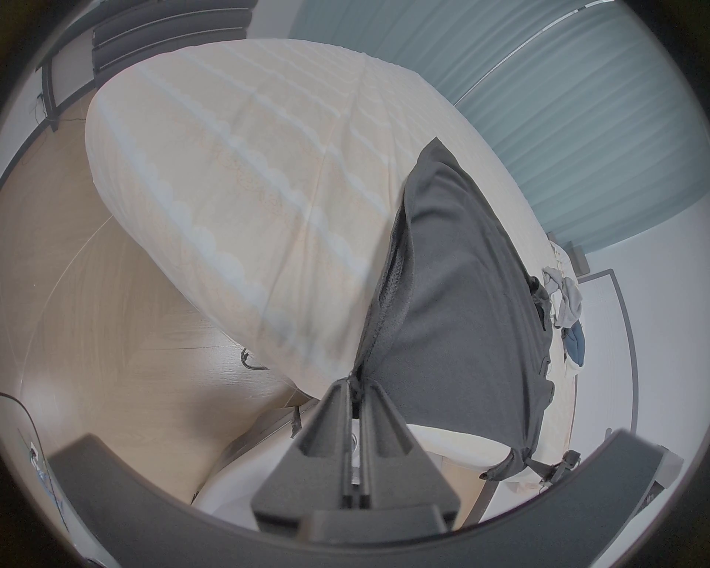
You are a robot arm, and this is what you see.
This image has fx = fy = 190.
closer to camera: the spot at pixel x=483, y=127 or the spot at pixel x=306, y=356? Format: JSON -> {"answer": "spot at pixel x=306, y=356"}
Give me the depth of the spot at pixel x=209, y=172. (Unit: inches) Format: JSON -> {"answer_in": 4.6}
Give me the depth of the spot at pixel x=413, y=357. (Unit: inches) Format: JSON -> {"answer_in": 6.1}
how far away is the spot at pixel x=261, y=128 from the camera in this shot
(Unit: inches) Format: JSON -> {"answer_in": 5.8}
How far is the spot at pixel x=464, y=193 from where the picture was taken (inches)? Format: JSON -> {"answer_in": 10.9}
